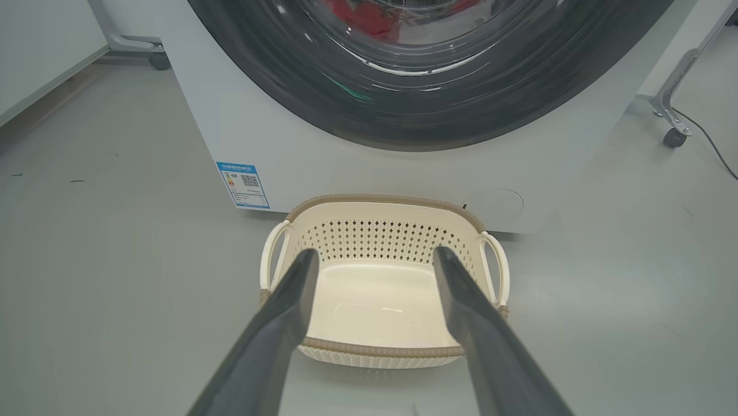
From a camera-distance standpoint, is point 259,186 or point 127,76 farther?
point 127,76

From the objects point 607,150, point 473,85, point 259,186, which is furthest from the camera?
point 607,150

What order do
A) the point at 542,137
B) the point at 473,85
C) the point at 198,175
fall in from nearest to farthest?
the point at 473,85 < the point at 542,137 < the point at 198,175

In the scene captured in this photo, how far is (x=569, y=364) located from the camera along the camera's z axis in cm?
41.0

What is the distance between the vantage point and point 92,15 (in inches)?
32.85

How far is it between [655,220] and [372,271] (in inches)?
25.41

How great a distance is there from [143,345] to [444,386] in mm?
431

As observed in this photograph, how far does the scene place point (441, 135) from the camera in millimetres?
352

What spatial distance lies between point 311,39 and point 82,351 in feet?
1.709

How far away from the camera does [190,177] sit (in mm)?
639

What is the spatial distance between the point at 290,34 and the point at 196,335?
0.419m

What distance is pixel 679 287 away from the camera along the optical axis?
1.672 feet

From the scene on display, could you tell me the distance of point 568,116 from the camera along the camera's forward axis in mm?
363

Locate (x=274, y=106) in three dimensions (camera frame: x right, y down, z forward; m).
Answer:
(-0.121, -0.130, 0.383)

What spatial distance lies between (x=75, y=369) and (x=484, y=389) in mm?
562

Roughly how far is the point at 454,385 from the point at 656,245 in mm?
535

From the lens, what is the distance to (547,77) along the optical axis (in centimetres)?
30.0

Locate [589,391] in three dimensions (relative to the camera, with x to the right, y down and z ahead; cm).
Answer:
(31.1, 25.8, 38.7)

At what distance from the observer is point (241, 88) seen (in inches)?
14.56

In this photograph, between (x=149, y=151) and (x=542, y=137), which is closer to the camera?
(x=542, y=137)

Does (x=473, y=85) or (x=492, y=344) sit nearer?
(x=492, y=344)

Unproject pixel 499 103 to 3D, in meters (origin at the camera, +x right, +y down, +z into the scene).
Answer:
(0.142, -0.113, 0.323)

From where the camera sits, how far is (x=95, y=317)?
1.394 feet
